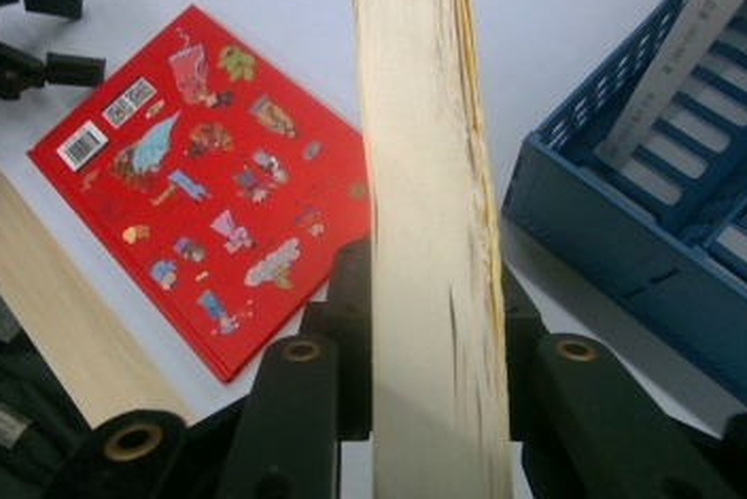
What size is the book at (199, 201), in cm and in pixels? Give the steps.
True size ≈ 17.5 cm
Edges: (125, 269), (314, 98)
Apparent size = sqrt((314 - 125)^2 + (269 - 98)^2) = 255 px
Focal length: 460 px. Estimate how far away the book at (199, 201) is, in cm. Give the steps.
Distance = focal length * true size / apparent size = 460 * 17.5 / 255 = 31.6 cm
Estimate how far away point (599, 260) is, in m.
0.24
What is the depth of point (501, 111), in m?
0.31
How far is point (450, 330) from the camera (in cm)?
6.9
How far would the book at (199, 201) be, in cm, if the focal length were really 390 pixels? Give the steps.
Distance = focal length * true size / apparent size = 390 * 17.5 / 255 = 26.8 cm
